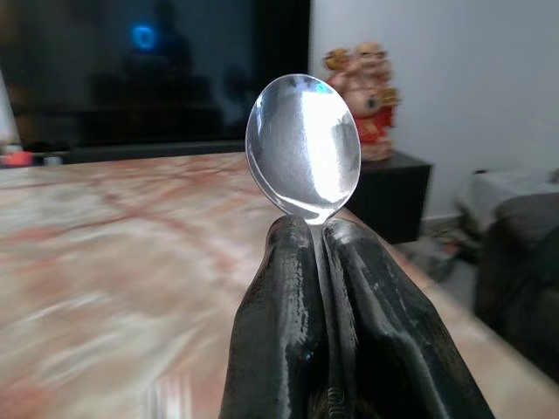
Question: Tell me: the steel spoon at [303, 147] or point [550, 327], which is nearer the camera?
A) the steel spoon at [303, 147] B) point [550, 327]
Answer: A

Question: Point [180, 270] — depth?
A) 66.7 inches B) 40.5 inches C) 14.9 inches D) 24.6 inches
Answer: C

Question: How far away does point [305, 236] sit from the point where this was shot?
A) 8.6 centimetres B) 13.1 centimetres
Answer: A

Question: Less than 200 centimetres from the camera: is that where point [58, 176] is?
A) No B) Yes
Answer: B

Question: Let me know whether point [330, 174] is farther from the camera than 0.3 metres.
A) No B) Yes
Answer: A

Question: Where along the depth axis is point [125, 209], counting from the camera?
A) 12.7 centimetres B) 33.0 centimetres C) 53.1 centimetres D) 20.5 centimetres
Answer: C

